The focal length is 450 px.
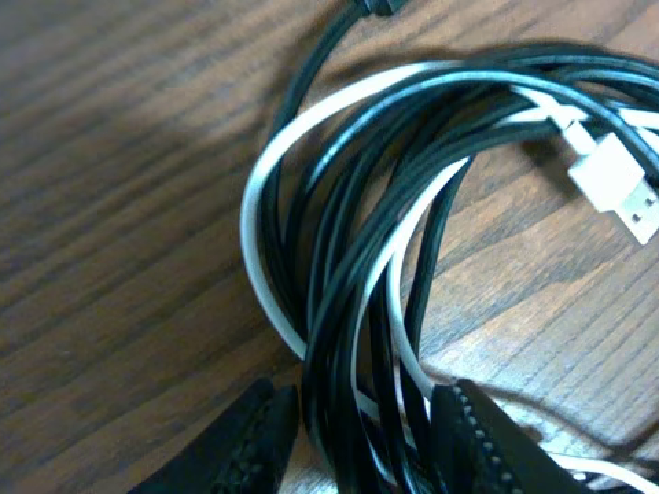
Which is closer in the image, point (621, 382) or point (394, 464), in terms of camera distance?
point (394, 464)

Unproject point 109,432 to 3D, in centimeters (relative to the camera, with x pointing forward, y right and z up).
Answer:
(10.4, -5.0, -4.2)

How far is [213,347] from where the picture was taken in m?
0.11

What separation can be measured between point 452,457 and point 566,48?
0.365 feet

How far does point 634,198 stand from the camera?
0.11m

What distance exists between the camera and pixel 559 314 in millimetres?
121

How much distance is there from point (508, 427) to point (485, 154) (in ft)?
0.25

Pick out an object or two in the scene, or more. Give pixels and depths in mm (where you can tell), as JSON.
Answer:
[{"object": "white USB plug", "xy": [615, 192], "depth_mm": 102}, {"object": "white cable", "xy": [250, 235]}, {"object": "black cable", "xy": [332, 275]}]

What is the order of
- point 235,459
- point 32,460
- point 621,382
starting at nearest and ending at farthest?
point 235,459 → point 32,460 → point 621,382

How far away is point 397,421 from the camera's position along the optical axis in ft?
0.34

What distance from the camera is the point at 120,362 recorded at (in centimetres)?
10.5

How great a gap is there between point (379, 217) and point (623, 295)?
3.26 inches

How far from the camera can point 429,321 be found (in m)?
0.12

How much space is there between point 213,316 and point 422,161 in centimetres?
6.1

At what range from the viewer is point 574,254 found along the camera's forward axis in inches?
4.83

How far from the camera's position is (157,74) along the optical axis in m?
0.11

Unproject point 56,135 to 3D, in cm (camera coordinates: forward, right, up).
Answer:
(10.6, -6.2, 2.5)
